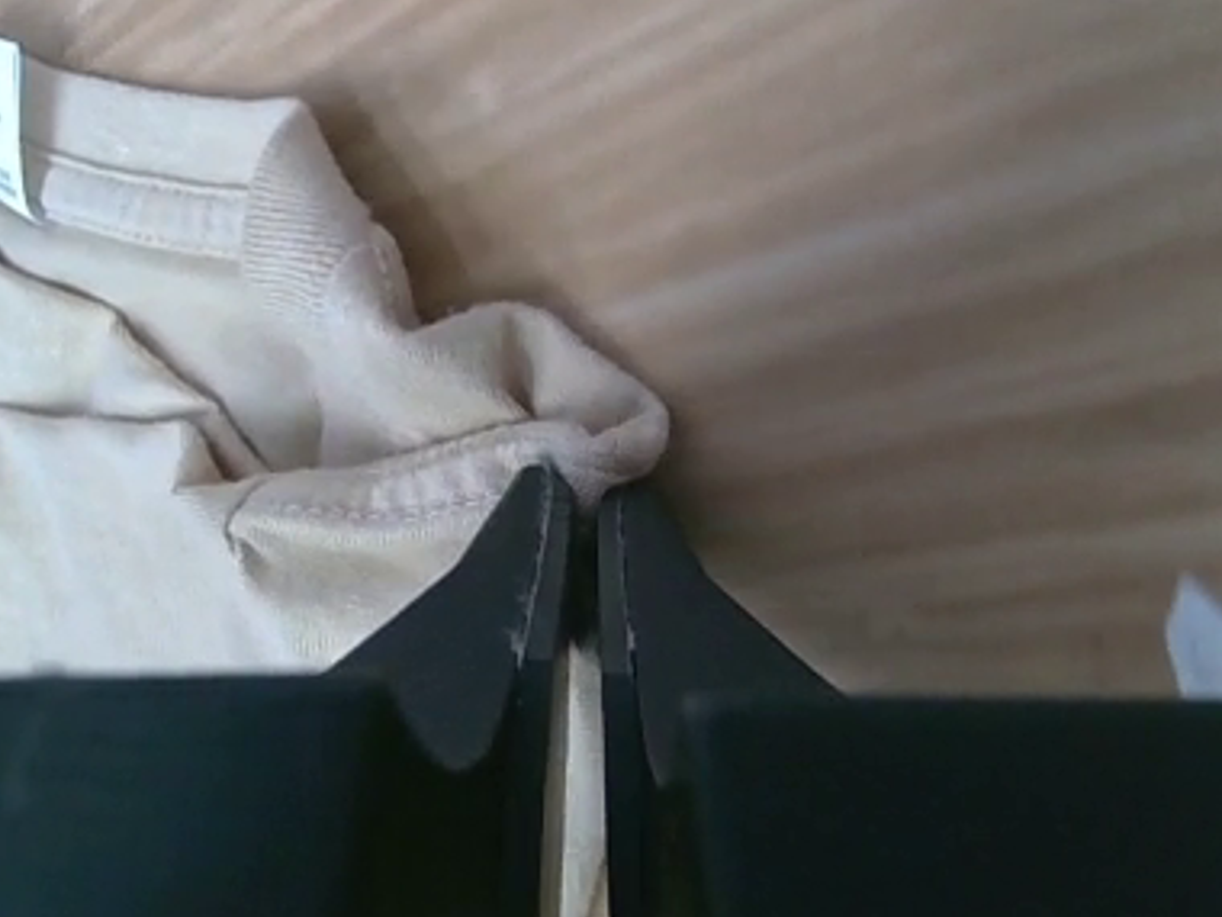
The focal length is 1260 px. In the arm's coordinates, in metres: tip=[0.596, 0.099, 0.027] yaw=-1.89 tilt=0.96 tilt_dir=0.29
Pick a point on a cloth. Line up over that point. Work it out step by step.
Cloth: pixel (149, 429)
Spot straight below the gripper: (613, 493)
Error right in the picture ~ -0.091 m
Error up in the picture ~ -0.004 m
Picture right, in the arm's axes = (cos(yaw), sin(yaw)) = (cos(-1.89), sin(-1.89)) = (-0.314, -0.949)
Picture up, in the arm's axes = (-sin(yaw), cos(yaw)) = (0.949, -0.314)
Move = error right * picture right + error up * picture up = -0.091 * (-0.314, -0.949) + (-0.004) * (0.949, -0.314) = (0.025, 0.088) m
Goal = tip + move = (0.596, 0.099) + (0.025, 0.088) = (0.621, 0.187) m
Distance to move = sqrt(0.025**2 + 0.088**2) = 0.091 m
Already lined up (within 0.02 m)? 0.091 >= 0.02, so no
